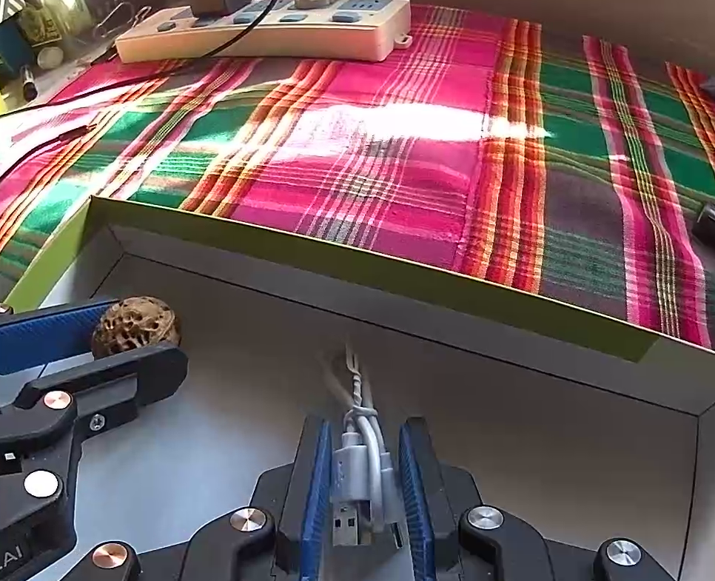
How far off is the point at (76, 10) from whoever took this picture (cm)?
About 36.0cm from the camera.
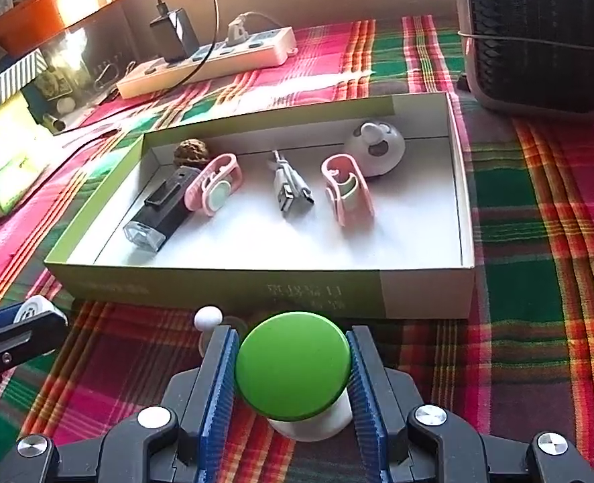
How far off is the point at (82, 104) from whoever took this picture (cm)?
About 59.5cm from the camera.
